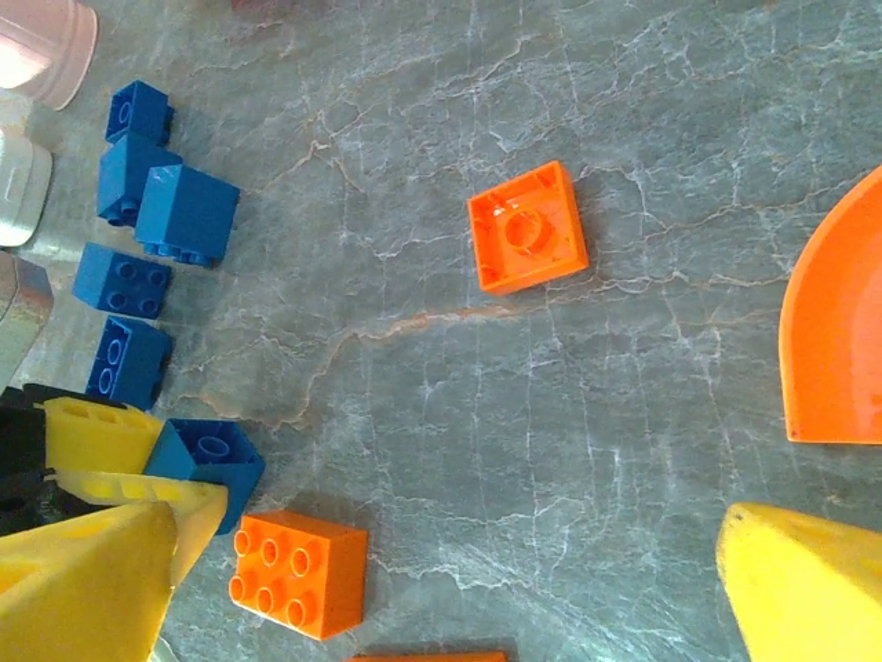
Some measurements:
Operator: Suppose the camera were aimed squarely at the orange square. Which way, right or left, should it pan to center the orange six-stud brick at (299, 573)?
Robot: Left.
Operator: Which is nearer to bumping into the bottom border of the picture: the orange six-stud brick at (299, 573) or the orange square?
Robot: The orange six-stud brick.
Operator: Hand placement for shoving the orange six-stud brick at (299, 573) toward the gripper: right or left side of it, from the camera's view?
Robot: Left.
